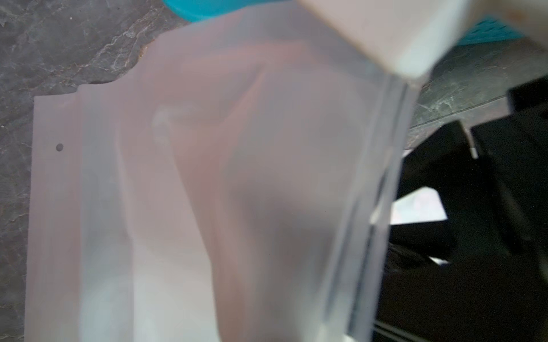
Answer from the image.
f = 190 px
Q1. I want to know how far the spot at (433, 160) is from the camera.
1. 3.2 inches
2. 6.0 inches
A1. 1. 3.2 inches

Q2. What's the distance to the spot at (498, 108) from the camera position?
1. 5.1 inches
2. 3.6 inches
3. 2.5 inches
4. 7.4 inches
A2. 4. 7.4 inches

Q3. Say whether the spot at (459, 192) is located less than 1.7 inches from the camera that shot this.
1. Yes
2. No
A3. 2. No

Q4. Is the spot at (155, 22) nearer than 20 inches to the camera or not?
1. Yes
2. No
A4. 1. Yes

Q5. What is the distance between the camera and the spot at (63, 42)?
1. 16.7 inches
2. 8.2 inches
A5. 2. 8.2 inches

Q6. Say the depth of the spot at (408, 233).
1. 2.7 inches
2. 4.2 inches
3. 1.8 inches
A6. 2. 4.2 inches

